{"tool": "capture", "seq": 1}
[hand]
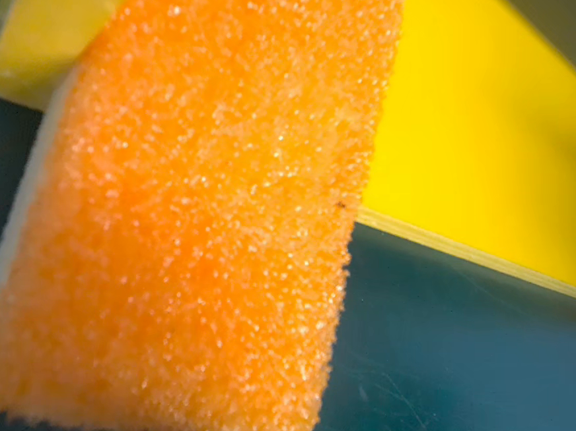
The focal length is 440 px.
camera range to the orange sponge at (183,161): 0.07 metres.
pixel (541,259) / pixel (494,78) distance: 0.08 metres.
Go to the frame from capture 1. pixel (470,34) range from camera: 0.21 metres.
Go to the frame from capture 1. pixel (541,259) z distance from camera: 0.23 metres.
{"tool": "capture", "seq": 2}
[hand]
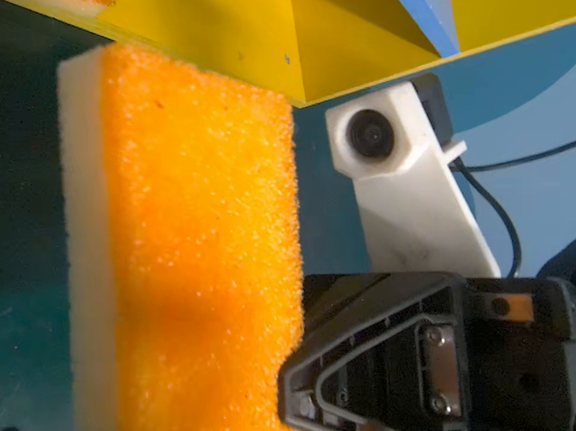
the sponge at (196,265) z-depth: 0.11 metres.
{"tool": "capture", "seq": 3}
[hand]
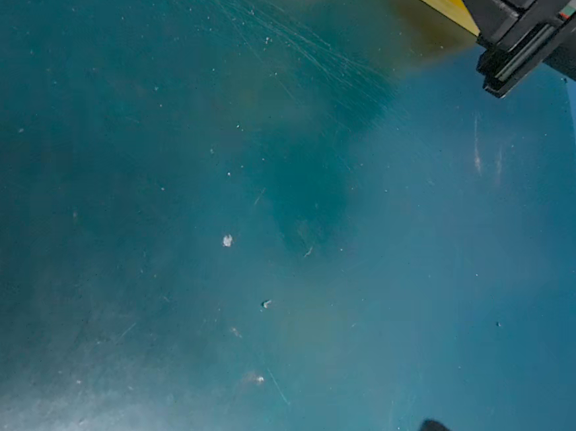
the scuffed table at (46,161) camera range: 0.15 metres.
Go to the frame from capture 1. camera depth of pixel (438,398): 0.18 metres.
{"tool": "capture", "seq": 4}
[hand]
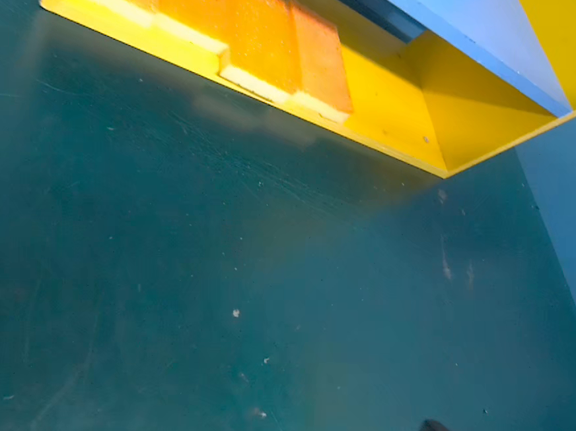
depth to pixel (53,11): 0.28 metres.
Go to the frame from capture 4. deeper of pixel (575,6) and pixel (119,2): Pixel (575,6).
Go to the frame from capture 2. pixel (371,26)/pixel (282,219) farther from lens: Pixel (371,26).
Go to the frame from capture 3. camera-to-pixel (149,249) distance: 0.17 metres.
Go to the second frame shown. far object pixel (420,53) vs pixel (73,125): Pixel (420,53).
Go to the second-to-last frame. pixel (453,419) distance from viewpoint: 0.34 metres.
